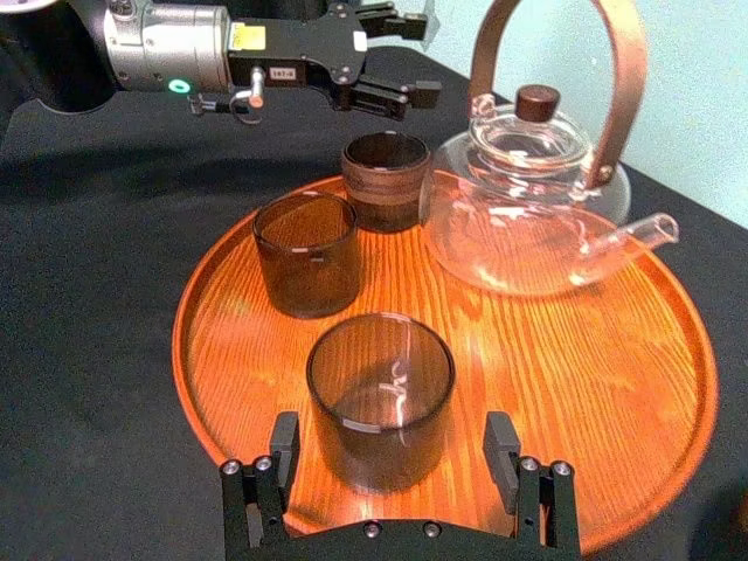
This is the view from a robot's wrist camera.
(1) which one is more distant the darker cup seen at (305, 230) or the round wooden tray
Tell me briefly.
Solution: The more distant is the darker cup.
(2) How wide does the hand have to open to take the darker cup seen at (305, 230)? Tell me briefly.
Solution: I'd estimate 2.4 in.
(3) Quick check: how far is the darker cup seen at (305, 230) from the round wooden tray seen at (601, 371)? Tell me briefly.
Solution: Somewhere around 8.5 in.
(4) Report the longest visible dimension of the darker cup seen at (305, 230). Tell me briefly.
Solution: Around 3.4 in long.
